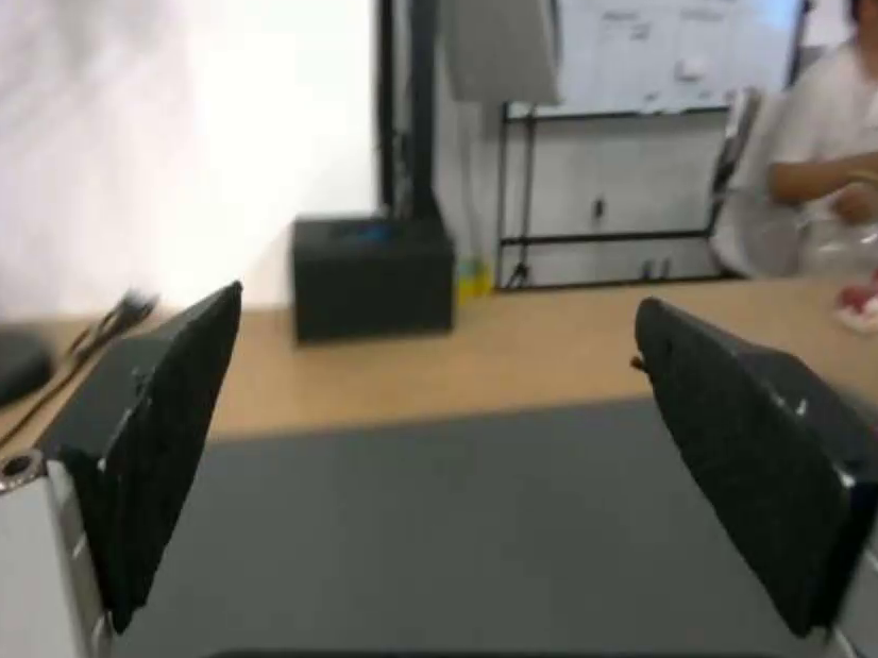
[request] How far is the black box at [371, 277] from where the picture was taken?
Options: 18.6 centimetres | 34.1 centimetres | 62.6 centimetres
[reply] 62.6 centimetres
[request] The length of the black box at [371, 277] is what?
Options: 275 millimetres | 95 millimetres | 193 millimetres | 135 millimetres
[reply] 193 millimetres
